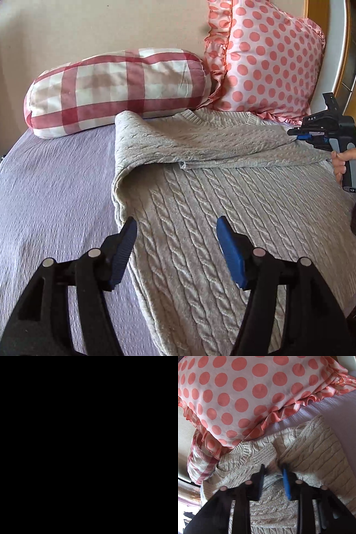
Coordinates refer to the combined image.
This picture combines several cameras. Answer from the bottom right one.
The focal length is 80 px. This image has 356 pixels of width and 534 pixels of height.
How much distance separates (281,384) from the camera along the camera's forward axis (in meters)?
0.123

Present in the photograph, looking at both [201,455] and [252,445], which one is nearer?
[252,445]

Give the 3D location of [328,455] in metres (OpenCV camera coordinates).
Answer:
(0.069, 0.012, 0.077)

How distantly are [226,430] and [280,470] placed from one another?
14.6 centimetres

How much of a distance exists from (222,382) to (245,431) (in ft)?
0.418

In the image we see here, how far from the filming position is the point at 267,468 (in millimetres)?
134

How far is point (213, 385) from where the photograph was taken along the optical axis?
10.6 centimetres

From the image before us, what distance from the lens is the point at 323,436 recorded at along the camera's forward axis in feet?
0.283

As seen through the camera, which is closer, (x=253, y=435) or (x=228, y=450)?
(x=253, y=435)

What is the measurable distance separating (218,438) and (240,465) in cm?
9.0

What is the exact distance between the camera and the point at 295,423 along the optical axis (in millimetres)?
155

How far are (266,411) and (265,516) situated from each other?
0.655ft

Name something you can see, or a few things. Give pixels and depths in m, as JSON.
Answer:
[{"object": "sweater", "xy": [315, 454], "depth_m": 0.090}]

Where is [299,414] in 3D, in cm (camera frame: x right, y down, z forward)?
(6.7, -6.4, 15.9)

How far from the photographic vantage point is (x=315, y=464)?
3.37 inches

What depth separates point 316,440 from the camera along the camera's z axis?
0.306 feet

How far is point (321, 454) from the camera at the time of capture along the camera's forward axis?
84 millimetres

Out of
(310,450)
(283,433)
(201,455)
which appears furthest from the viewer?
(201,455)
